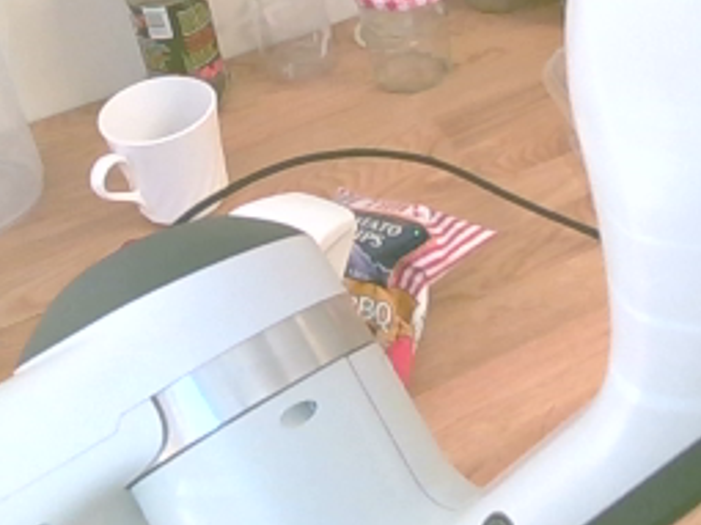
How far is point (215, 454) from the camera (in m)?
0.33
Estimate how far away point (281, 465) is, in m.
0.33
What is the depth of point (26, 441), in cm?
32.8
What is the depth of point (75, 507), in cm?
32.9
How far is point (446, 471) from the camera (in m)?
0.36
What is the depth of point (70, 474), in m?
0.33
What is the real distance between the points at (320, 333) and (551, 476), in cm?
9.7
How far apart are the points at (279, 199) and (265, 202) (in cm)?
1.1
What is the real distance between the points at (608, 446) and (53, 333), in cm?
19.7
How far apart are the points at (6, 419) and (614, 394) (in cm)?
19.1
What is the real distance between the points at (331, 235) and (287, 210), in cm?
2.4
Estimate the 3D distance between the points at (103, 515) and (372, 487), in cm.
8.9
